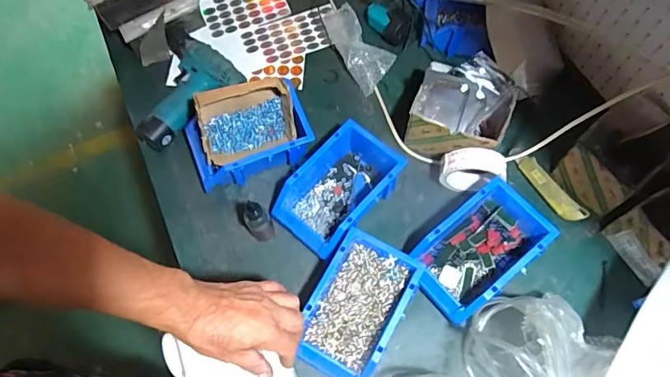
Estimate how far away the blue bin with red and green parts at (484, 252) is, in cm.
64.9
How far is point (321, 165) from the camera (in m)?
0.661
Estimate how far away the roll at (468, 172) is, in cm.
69.7
